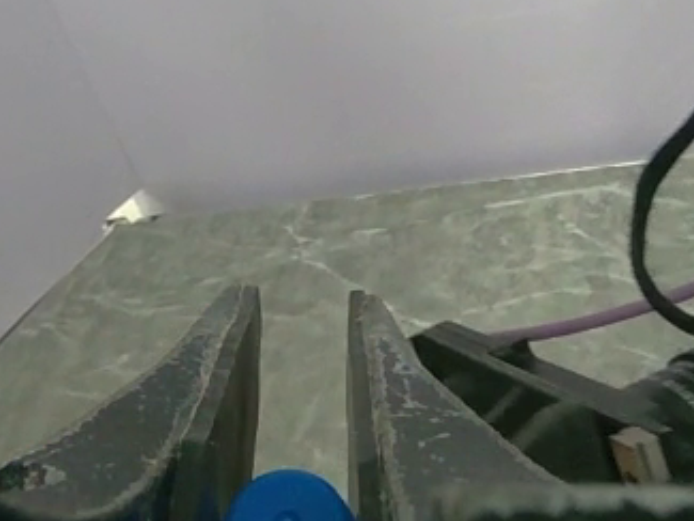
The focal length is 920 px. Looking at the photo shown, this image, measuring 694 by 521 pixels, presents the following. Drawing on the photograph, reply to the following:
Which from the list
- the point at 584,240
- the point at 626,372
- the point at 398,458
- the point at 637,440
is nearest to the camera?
the point at 398,458

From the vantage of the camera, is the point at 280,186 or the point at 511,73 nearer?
the point at 511,73

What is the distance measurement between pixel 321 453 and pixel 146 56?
0.473 metres

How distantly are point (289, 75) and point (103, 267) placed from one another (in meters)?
0.246

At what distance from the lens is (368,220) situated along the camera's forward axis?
75.6cm

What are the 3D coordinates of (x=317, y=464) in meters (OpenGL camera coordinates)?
(-0.017, -0.117, -0.541)

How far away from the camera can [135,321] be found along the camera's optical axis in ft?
2.449

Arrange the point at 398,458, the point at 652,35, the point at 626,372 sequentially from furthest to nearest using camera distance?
the point at 652,35
the point at 626,372
the point at 398,458

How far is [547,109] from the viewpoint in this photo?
0.756 metres

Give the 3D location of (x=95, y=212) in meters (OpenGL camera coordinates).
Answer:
(-0.250, 0.049, -0.912)

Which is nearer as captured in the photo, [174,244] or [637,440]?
[637,440]

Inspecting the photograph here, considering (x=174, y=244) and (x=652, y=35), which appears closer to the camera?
(x=652, y=35)

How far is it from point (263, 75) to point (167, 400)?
757mm

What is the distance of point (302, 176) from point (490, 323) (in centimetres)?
34.1

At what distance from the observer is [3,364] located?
0.762 m

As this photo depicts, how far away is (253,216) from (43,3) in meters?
0.287

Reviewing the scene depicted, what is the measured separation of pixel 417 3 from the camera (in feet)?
2.424

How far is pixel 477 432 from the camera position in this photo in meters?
0.091

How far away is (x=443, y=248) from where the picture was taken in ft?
2.253

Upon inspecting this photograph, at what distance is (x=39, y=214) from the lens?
33.39 inches

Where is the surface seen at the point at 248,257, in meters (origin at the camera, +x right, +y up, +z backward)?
(-0.082, 0.004, -0.775)

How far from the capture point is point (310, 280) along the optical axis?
0.711 metres

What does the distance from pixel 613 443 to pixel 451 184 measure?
57.6 centimetres
